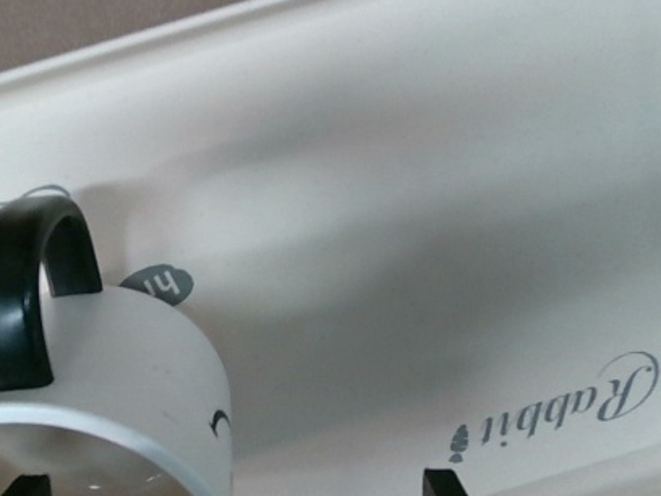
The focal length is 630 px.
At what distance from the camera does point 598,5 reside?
0.665 feet

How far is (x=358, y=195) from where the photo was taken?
8.24 inches

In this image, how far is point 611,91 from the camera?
8.35 inches

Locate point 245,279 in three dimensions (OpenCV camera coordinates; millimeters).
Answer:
(-29, 11, 212)

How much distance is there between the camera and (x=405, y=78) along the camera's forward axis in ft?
0.66

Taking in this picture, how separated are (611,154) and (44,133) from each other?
0.609 ft

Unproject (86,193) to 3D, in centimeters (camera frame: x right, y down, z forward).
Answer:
(-7.8, -1.7, 19.4)

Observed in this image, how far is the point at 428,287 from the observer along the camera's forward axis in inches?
8.81

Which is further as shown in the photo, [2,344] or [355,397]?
[355,397]

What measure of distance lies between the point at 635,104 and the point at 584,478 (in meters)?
0.15

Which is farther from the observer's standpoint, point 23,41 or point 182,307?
point 182,307

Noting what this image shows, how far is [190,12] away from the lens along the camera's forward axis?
0.18m

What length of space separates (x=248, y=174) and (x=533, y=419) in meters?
0.15

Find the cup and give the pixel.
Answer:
[57, 493]

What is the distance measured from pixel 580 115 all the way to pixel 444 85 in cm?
4.8

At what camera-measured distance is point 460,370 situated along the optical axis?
23.6 centimetres

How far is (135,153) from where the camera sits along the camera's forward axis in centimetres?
19.3
